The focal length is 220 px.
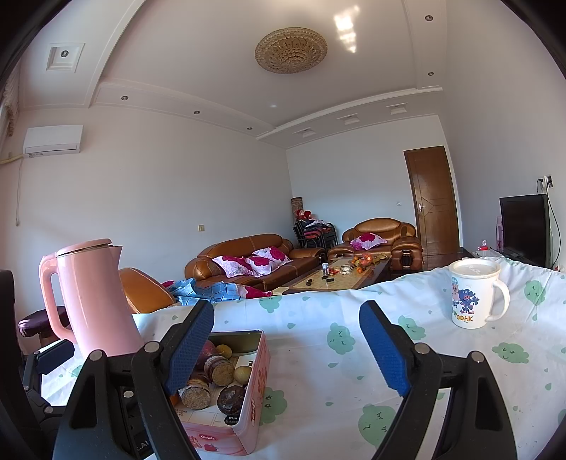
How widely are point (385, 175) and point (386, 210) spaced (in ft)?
2.287

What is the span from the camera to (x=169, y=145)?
8.152ft

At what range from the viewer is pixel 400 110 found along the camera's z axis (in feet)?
10.084

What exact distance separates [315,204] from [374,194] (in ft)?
4.273

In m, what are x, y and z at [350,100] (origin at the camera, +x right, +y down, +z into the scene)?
(1.102, -2.425, 2.986)

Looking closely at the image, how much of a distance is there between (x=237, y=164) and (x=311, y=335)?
3.696m

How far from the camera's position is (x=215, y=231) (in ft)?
10.144

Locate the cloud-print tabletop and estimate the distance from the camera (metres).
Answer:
[318, 354], 0.300 metres

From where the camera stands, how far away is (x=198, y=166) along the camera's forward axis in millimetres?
2915

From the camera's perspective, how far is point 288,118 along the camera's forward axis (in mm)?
3523

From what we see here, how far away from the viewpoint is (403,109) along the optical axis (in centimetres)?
300.9

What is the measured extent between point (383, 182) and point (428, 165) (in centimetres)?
104.2

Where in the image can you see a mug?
(474, 297)

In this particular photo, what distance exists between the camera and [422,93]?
236.8 cm

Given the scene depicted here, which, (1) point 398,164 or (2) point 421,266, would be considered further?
(1) point 398,164

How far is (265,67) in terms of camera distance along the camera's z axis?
1.850 metres

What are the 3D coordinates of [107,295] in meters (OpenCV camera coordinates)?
(-0.296, 0.086, 0.263)

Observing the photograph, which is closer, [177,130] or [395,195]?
[177,130]

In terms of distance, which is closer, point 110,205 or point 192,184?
point 110,205
